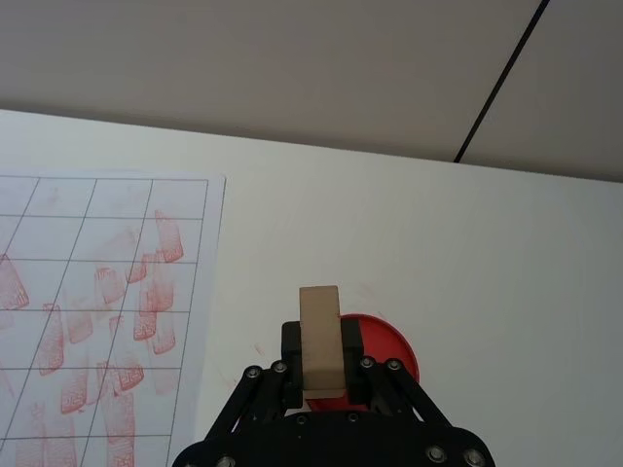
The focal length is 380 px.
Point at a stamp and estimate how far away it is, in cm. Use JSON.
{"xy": [321, 335], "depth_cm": 16.3}
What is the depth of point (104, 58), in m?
0.256
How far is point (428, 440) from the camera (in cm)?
10.5
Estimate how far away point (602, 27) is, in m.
0.209
